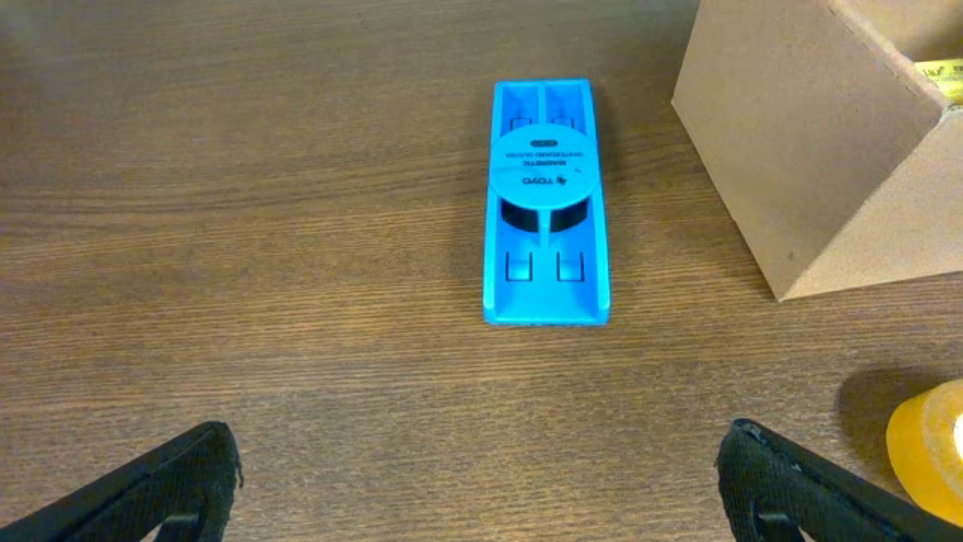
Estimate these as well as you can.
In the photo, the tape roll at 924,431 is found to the right of the gripper.
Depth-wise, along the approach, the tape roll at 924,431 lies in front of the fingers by 52 mm.
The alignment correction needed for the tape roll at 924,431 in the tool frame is 148 mm to the right and 47 mm down.
